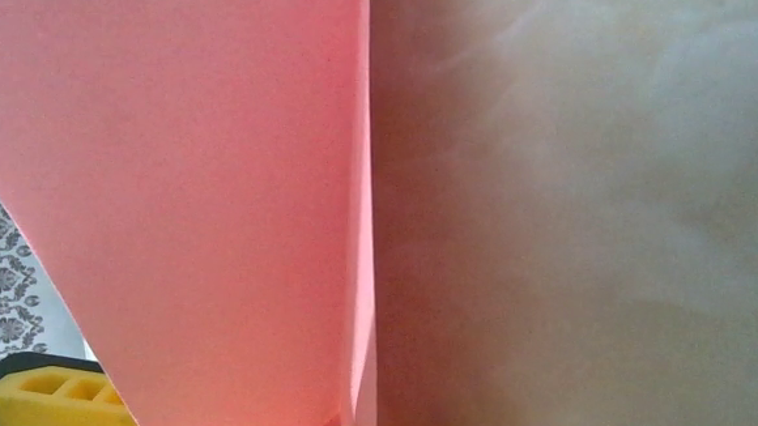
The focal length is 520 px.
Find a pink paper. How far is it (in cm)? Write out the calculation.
Position in the image: (160, 110)
Endpoints: (16, 219), (369, 213)
Apparent span = √((369 − 16)² + (219 − 213)²) = 353 px
True span ≈ 6.9 cm
Depth = focal length × true span / apparent span = 520 × 6.9 / 353 = 10.2 cm
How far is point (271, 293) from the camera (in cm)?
10.4
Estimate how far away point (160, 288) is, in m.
0.104
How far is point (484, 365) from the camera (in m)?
0.081
